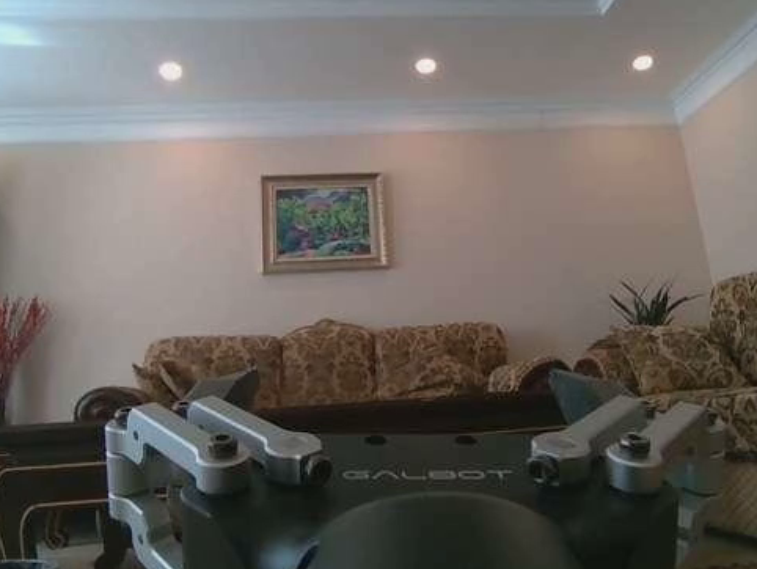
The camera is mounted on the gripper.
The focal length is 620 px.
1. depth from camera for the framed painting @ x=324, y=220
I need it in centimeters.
Somewhere near 373.8 centimeters.
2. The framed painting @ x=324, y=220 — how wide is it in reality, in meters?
I'd say 0.741 meters.
